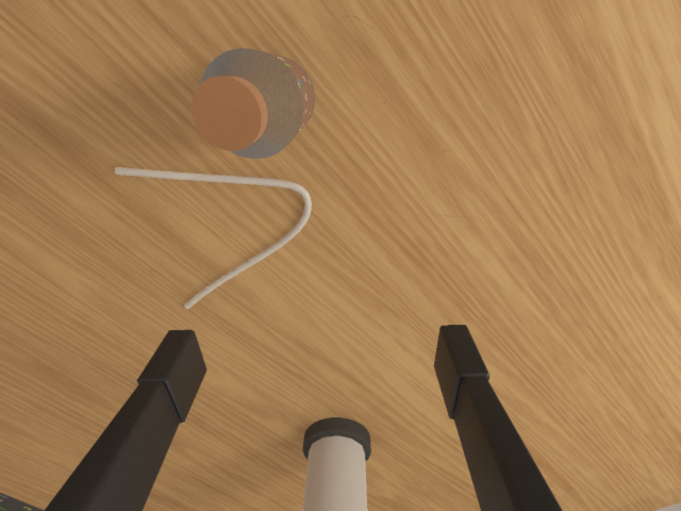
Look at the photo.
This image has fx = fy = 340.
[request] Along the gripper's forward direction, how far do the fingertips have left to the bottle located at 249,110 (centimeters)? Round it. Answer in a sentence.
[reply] Projected onto the approach axis, the distance from the fingertips to the bottle located at 249,110 comes to 8 centimeters.
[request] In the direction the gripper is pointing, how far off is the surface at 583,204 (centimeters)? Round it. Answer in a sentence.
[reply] The forward offset of the surface at 583,204 from the gripper's fingertips along the tool axis is 19 centimeters.
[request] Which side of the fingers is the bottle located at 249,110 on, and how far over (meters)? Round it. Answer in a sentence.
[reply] The off-center distance of the bottle located at 249,110 from the gripper centerline is 0.03 meters to the left.
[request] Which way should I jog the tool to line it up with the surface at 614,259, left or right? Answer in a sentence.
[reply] Relative to the gripper, the surface at 614,259 is on the right.
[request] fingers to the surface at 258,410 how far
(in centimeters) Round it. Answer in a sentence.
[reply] Measured at the fingertips, my distance to the surface at 258,410 is 37 centimeters.
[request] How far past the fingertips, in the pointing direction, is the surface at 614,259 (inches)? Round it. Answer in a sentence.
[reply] The remaining forward travel before the fingers are even with the surface at 614,259 is 8 inches.
